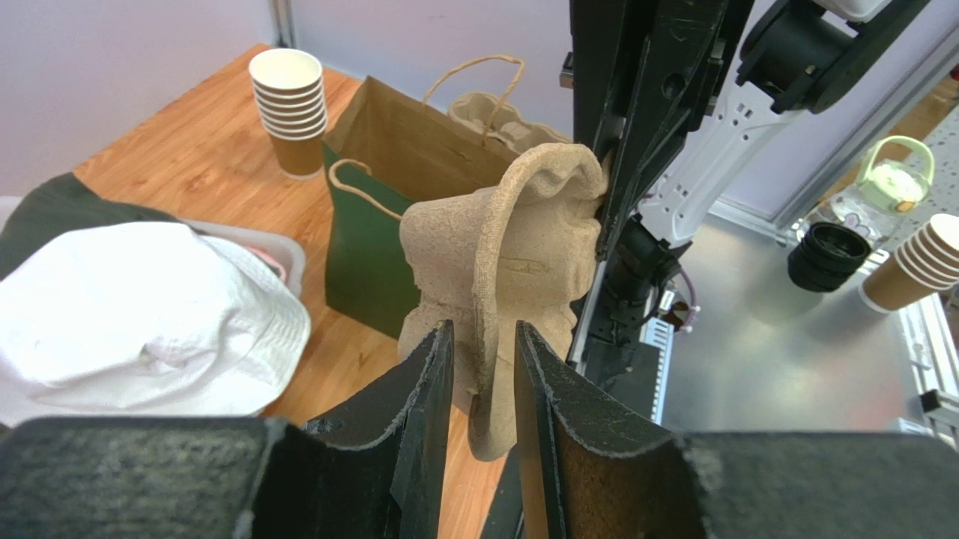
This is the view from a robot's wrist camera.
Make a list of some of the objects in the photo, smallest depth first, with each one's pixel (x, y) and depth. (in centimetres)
1. dark green cloth: [62, 204]; 47.9 cm
2. clear plastic container: [283, 249]; 54.1 cm
3. stacked paper cup: [289, 92]; 60.8 cm
4. stacked paper cup: [927, 263]; 70.5 cm
5. black cup: [828, 254]; 74.0 cm

